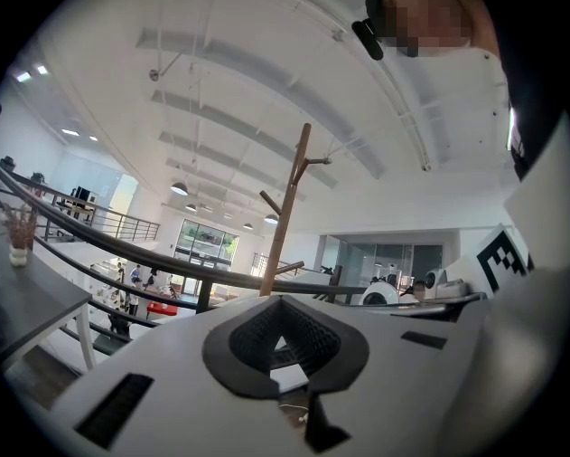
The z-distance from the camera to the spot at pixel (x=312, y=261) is 437.3 cm.
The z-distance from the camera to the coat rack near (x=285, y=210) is 39.7 cm.
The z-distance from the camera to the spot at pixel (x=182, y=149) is 320.5 cm.
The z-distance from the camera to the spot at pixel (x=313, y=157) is 318.1 cm.
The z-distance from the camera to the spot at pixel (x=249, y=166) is 406.4 cm.
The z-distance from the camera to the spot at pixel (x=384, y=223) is 271.8 cm.
